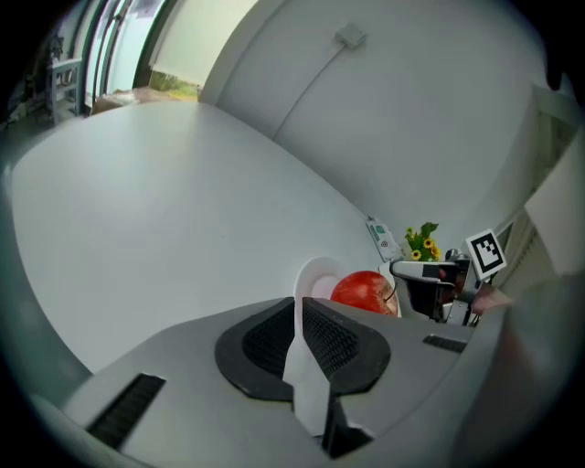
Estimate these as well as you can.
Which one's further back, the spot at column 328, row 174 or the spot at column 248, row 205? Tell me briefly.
I'd go with the spot at column 328, row 174.

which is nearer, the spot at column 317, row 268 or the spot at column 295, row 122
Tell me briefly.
I'd say the spot at column 317, row 268.

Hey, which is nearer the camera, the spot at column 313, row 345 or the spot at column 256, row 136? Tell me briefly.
the spot at column 313, row 345

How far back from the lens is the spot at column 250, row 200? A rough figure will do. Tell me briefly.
About 20 centimetres.

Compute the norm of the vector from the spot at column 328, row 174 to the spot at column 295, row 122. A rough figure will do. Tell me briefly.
Best guess: 25 centimetres.

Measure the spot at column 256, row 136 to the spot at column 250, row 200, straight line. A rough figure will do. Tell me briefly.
Somewhere around 31 centimetres.

